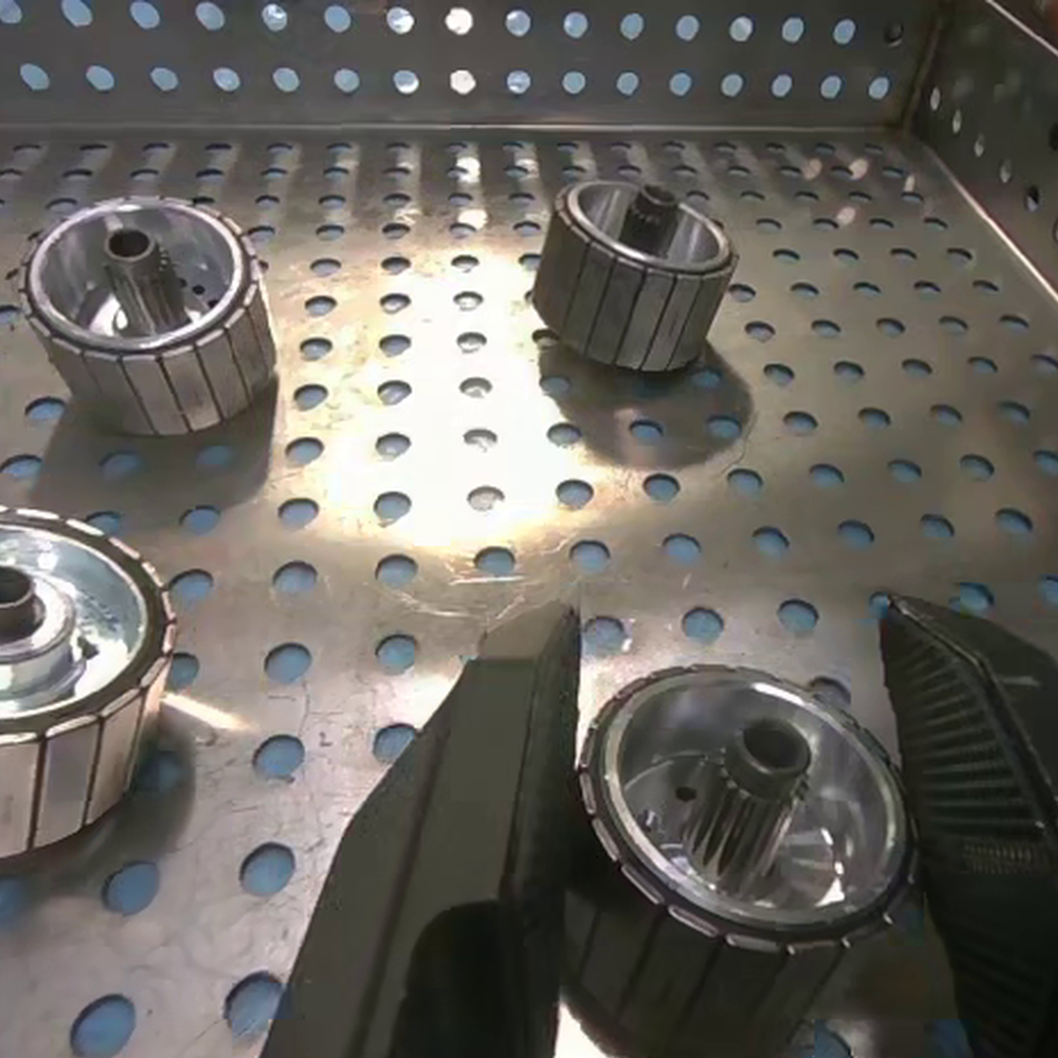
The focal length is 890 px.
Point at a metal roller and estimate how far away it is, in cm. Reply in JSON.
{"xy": [635, 271], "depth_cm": 15.7}
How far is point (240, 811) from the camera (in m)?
0.11
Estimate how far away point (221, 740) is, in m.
0.12
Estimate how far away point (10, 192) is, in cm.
20.3
